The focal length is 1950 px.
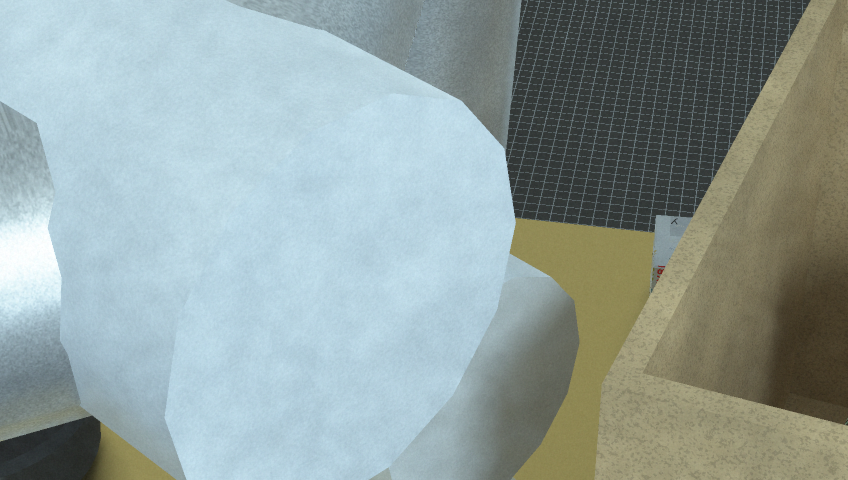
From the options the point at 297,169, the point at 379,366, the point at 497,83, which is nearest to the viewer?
the point at 297,169

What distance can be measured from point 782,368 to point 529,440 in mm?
180

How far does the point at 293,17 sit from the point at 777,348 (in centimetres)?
45.7

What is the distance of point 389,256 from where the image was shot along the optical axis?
405 millimetres

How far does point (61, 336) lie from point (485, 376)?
1.016 ft

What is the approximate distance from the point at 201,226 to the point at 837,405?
0.59 m

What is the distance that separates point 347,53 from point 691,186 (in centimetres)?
215.3

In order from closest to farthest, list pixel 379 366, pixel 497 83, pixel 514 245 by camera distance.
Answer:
pixel 379 366, pixel 497 83, pixel 514 245

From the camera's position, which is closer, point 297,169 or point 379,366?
point 297,169

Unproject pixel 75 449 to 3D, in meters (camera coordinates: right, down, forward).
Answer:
(-0.150, 0.090, 0.840)

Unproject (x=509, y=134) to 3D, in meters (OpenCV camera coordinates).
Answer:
(0.115, -0.142, 2.633)

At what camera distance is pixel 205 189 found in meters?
0.37

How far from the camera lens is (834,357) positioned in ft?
2.91

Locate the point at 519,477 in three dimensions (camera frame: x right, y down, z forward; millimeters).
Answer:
(42, 105, 861)

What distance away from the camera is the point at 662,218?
958mm

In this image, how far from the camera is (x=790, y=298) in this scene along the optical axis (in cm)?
83.4

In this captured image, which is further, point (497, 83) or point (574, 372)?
point (574, 372)

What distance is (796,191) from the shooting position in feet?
2.55

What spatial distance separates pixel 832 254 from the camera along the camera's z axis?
85.7 centimetres

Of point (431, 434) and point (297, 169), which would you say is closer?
point (297, 169)

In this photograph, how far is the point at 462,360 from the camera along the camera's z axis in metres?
0.44

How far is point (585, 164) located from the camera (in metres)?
2.57

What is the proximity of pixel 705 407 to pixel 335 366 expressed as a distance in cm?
18.0
